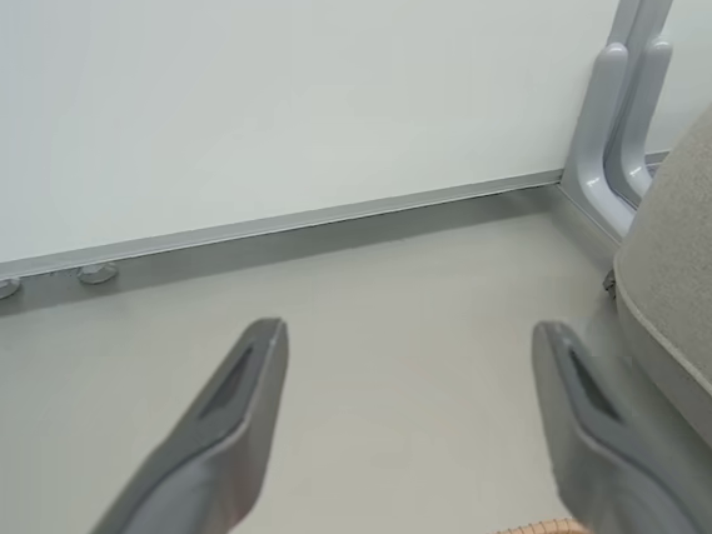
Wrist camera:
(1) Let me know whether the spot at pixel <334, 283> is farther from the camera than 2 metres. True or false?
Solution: false
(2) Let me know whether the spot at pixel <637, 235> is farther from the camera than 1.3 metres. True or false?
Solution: false
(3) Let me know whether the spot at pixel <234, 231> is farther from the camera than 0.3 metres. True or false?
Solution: true
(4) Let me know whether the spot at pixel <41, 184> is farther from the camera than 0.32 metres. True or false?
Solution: true
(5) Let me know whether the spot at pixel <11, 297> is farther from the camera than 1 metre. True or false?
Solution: false
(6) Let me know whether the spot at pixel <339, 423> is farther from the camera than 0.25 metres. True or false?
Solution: true
